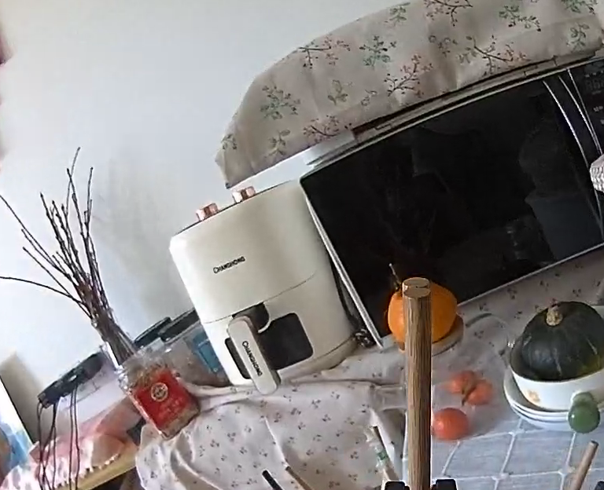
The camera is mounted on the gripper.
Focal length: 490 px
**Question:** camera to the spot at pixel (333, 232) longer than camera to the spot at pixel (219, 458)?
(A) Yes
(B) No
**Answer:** (B) No

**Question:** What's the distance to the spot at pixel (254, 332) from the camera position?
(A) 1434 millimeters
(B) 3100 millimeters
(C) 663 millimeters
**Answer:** (C) 663 millimeters

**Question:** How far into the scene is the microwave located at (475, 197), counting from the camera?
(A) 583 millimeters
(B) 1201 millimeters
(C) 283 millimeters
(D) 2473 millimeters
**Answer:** (A) 583 millimeters

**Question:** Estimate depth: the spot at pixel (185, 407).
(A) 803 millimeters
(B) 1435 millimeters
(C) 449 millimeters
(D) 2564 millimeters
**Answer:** (A) 803 millimeters

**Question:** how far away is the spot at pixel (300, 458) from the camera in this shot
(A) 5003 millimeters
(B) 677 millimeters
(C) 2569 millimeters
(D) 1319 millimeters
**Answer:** (B) 677 millimeters

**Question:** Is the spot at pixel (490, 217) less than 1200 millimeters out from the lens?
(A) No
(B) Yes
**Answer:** (B) Yes

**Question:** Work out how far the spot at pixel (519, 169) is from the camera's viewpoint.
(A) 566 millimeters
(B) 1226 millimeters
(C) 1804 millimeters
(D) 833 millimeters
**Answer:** (A) 566 millimeters

